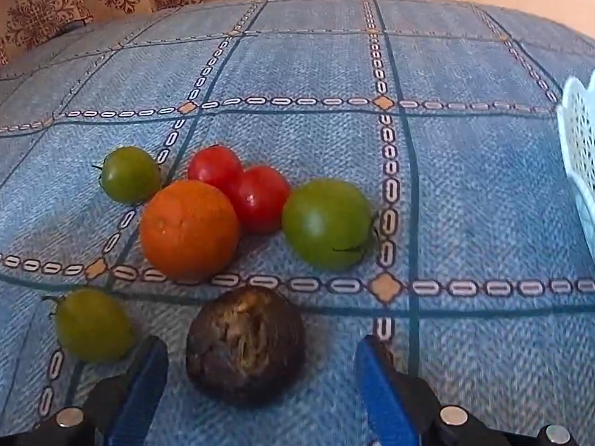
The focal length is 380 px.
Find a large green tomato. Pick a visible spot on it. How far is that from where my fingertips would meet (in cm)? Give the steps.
Where the fingertips would meet: pixel (260, 352), depth ≈ 12.9 cm
Large green tomato: pixel (328, 223), depth ≈ 12.8 cm
Ahead = object depth − fingertip depth = 12.8 − 12.9 = -0.1 cm
Right of the fingertips ≈ 2.3 cm
Down from the fingertips ≈ -4.5 cm
Total distance = √(ahead² + right² + down²) = √((-0.1)² + 2.3² + (-4.5)²) = 5.1 cm
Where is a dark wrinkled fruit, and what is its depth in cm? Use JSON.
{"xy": [244, 344], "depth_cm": 10.8}
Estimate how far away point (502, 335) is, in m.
0.114
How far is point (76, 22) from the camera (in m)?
0.488
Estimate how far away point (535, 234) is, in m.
0.134
